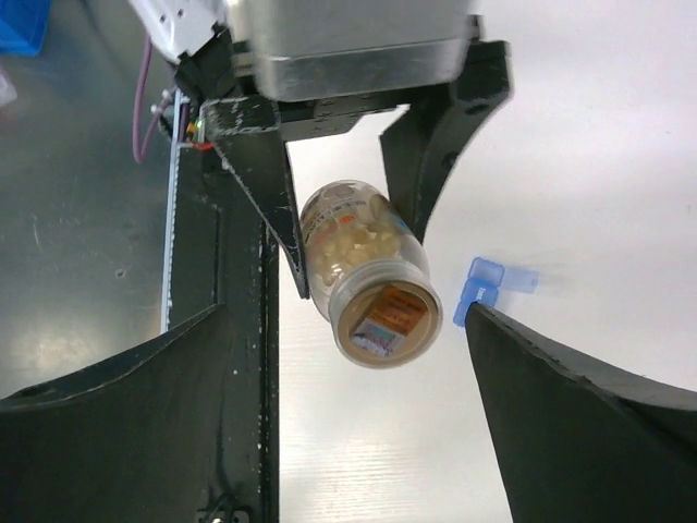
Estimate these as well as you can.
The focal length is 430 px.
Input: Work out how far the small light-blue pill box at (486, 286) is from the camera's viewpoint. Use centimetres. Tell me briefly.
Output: Estimated at 50.5 cm.
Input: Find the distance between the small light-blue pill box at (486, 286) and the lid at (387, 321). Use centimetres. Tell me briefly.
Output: Straight line: 38.4 cm.
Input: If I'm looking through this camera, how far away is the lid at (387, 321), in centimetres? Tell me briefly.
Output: Approximately 15.0 cm.
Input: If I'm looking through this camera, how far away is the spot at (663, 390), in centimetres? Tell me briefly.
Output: 7.6 cm.
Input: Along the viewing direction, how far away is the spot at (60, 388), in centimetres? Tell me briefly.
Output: 7.6 cm or so.
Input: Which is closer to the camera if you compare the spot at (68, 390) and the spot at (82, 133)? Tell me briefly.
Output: Pretty sure it's the spot at (68, 390).
